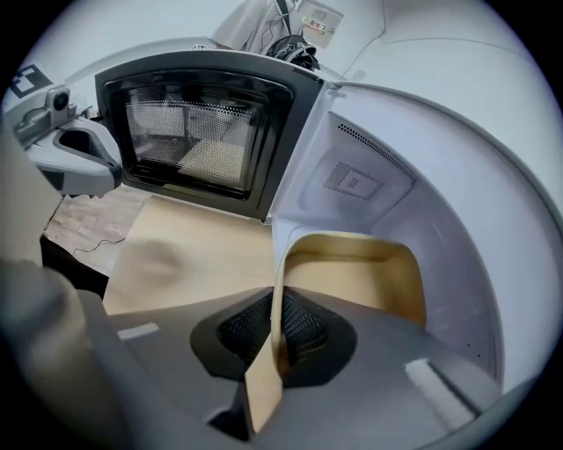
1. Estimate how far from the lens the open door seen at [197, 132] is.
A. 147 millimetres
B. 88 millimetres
A
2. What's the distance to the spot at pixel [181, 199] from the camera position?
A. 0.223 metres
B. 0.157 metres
A
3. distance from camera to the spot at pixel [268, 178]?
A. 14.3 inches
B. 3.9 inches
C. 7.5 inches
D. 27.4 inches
C
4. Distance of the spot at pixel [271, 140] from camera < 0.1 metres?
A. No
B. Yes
A
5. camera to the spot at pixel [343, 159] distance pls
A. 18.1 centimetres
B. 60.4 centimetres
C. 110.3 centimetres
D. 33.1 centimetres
A
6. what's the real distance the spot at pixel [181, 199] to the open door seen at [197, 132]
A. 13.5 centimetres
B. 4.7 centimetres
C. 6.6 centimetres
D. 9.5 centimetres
A
